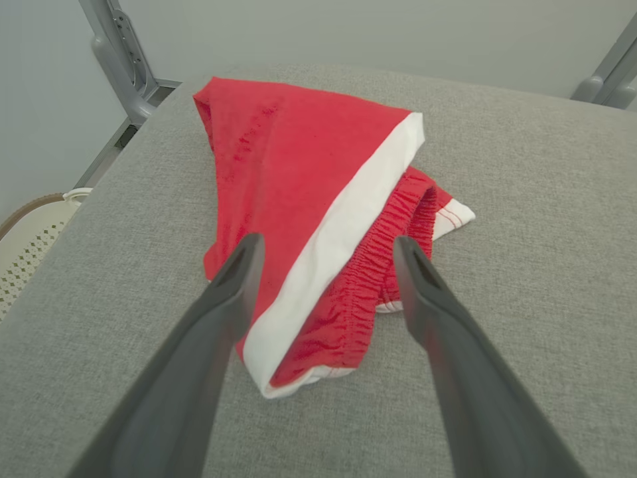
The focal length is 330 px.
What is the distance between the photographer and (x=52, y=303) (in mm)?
198

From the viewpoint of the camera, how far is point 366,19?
57.7 cm

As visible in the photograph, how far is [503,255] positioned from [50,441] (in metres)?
0.273

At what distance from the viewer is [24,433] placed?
160mm

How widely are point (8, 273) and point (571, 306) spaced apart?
694 mm

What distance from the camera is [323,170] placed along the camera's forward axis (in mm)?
168

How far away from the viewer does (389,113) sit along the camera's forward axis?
0.628 ft

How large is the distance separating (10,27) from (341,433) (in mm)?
662

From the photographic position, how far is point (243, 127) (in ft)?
0.637

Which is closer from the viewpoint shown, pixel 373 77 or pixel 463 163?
pixel 463 163

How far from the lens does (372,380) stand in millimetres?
168

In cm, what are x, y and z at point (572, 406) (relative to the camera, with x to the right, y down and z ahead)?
(13.0, 8.6, 16.2)

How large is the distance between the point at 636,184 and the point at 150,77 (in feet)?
2.974

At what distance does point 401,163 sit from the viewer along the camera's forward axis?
173 mm

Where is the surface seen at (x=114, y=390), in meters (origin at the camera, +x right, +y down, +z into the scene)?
(-0.107, 0.079, 0.168)

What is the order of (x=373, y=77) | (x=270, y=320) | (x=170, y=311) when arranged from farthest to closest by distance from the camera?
(x=373, y=77) > (x=170, y=311) > (x=270, y=320)

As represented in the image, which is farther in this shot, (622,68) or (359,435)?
(622,68)

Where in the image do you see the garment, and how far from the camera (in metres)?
(306, 200), 0.161 metres
